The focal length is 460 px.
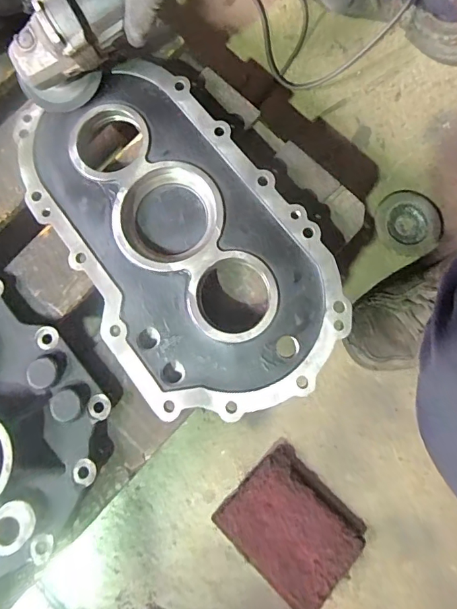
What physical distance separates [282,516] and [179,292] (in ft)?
1.054

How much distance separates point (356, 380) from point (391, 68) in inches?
17.59

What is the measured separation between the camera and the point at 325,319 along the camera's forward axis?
46.4cm

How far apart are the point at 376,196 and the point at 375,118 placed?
0.117 meters

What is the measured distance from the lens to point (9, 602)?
529mm

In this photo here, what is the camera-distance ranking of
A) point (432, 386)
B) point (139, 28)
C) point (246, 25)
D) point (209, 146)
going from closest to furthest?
point (432, 386)
point (139, 28)
point (209, 146)
point (246, 25)

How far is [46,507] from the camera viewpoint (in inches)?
18.78

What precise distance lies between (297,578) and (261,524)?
2.76 inches

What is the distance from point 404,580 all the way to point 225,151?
22.24 inches

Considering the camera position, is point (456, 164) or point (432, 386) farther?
point (456, 164)

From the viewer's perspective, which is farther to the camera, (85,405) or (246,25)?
(246,25)

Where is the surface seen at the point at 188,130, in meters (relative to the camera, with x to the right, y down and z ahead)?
(-0.043, -0.191, 0.474)

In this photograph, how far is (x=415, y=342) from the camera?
596 millimetres

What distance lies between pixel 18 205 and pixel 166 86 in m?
0.217

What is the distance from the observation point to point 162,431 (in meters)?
0.513

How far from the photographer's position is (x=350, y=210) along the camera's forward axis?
19.80 inches

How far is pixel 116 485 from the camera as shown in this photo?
0.515 meters

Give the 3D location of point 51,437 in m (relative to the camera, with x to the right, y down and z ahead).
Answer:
(-0.174, 0.120, 0.488)

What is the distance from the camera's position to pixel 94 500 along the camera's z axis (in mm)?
515

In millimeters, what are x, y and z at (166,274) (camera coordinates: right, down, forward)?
(-62, -36, 470)

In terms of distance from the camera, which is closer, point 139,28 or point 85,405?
point 139,28

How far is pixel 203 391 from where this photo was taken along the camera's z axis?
0.467 m

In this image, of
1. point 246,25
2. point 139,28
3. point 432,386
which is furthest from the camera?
point 246,25
